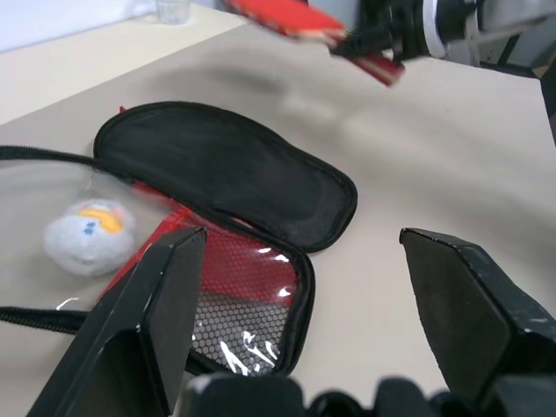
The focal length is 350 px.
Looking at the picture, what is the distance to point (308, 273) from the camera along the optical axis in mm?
250

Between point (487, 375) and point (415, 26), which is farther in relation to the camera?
point (415, 26)

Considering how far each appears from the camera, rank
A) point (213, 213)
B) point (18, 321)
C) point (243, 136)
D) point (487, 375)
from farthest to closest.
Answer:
point (243, 136) → point (213, 213) → point (18, 321) → point (487, 375)

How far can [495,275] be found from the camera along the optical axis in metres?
0.069

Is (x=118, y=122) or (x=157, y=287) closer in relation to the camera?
(x=157, y=287)

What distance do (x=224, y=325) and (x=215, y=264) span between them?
0.047 m

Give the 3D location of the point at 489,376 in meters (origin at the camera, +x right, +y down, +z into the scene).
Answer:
(0.039, 0.031, 0.063)

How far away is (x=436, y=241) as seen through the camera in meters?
0.085

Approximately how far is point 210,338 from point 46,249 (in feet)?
0.409

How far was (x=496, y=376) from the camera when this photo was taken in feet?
0.203

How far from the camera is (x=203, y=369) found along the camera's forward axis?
18.4cm

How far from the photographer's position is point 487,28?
0.308 m

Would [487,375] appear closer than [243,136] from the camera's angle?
Yes

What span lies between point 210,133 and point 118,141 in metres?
0.095

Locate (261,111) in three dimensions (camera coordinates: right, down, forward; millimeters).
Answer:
(-22, -124, 444)

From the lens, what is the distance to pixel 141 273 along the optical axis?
2.70 inches

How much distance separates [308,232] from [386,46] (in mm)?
213

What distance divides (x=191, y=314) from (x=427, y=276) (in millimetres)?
61

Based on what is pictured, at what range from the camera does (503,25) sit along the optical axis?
0.981ft

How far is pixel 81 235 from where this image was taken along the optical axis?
0.227 m

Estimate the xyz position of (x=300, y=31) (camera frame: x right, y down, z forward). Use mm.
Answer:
(23, -182, 354)

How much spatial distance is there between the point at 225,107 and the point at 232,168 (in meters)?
0.137

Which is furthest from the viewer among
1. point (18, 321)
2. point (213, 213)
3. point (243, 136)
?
point (243, 136)
